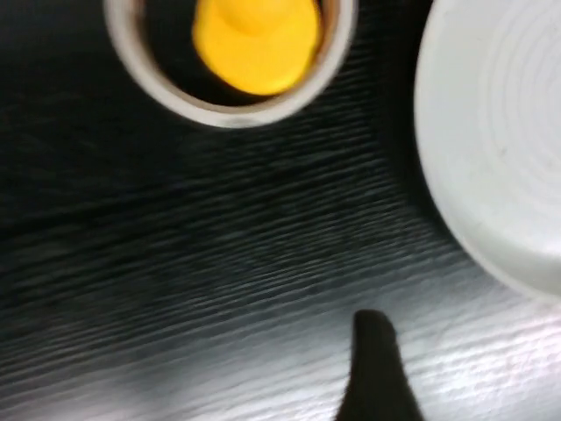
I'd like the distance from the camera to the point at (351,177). 23.9 centimeters.
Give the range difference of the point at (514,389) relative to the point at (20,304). The gap is 4.2 centimeters.
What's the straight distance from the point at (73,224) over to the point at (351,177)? That's roughly 12.1 centimeters.
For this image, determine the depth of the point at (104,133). About 21.9 centimeters.
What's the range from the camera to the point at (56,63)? Depth: 21.7 centimeters.
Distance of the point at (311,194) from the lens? The camera is 23.7 centimeters from the point at (311,194).
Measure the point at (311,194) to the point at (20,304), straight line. Roughly 13.1 centimeters.
